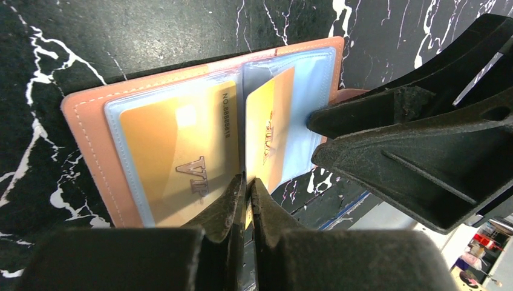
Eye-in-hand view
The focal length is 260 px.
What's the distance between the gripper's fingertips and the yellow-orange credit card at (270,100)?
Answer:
4.6 cm
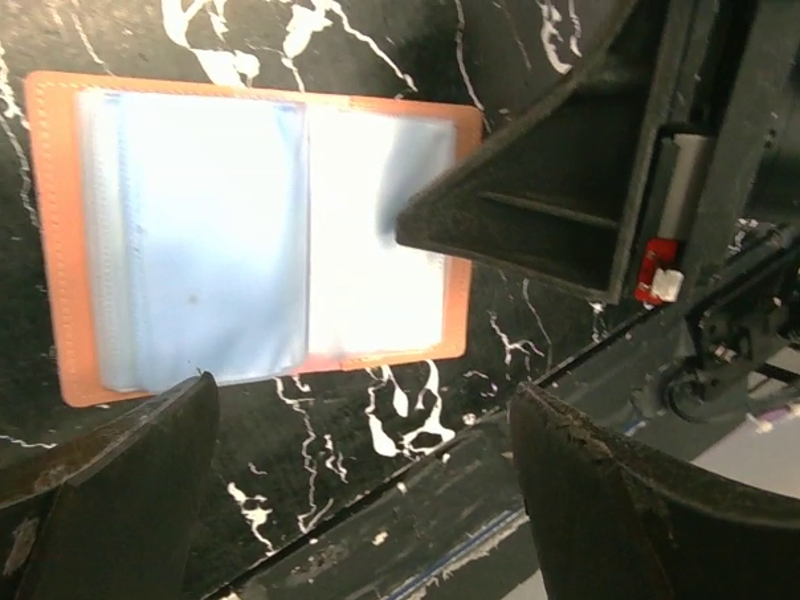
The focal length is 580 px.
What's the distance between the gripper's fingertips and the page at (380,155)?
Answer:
10.4 cm
